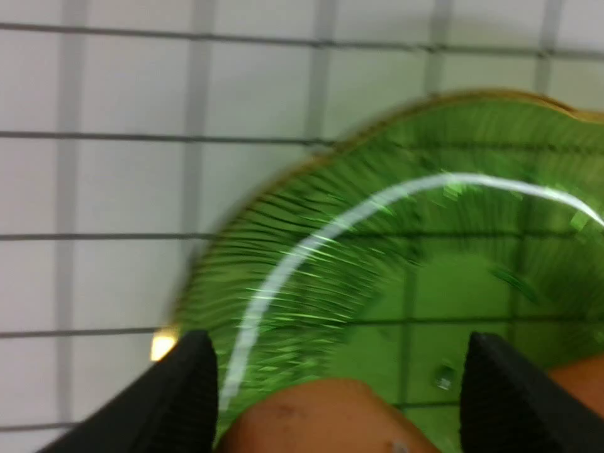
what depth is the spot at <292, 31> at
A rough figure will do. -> ~23 cm.
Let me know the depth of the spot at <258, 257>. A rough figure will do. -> ~23 cm.
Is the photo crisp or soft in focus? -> Soft and somewhat blurry
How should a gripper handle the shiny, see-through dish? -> Gently, without knocking its rim
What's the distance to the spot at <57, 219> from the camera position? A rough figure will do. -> ~23 cm.
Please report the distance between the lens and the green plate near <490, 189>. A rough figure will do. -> ~23 cm.
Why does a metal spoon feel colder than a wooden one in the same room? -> Metal conducts heat away from your hand faster than wood does.
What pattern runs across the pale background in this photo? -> Thin dark lines cross it in a grid, along with softer grey bands.
